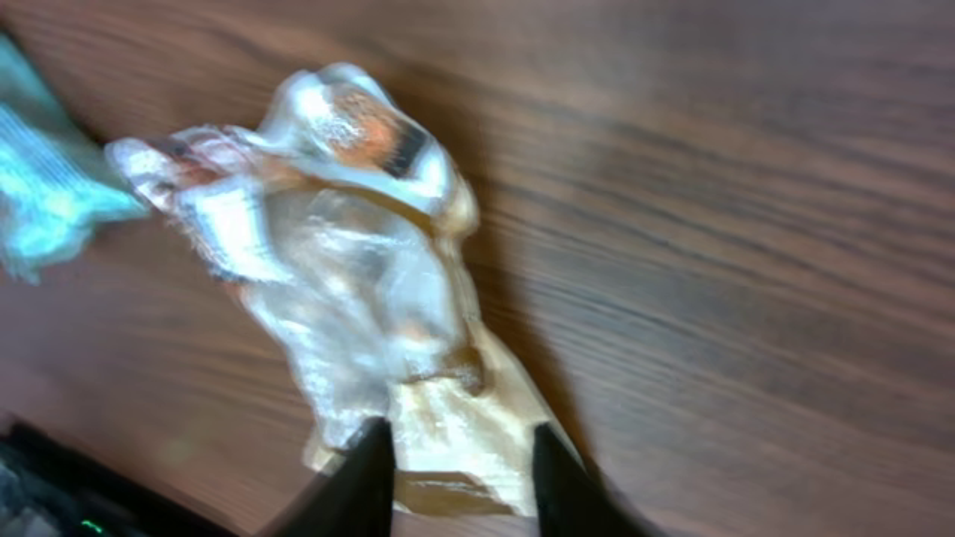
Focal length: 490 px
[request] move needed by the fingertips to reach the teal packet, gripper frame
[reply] 0.183m to the left, 0.011m up, 0.135m forward.
